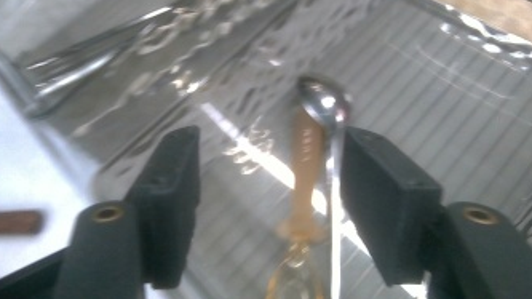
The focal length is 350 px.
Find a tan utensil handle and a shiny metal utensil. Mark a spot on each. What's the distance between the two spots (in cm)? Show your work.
Tan utensil handle: at (309, 131), depth ≈ 20.7 cm
Shiny metal utensil: at (294, 296), depth ≈ 18.7 cm
Gap across the image ≈ 9.0 cm
Depth gap = 20.7 − 18.7 = 2.0 cm
Distance = √(gap across the image² + depth gap²) = √(9.0² + 2.0²) = 9.2 cm
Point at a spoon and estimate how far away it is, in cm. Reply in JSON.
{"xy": [325, 101], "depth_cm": 21.7}
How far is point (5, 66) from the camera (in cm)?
28.9
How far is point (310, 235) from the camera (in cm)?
19.9
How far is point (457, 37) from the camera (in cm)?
24.2
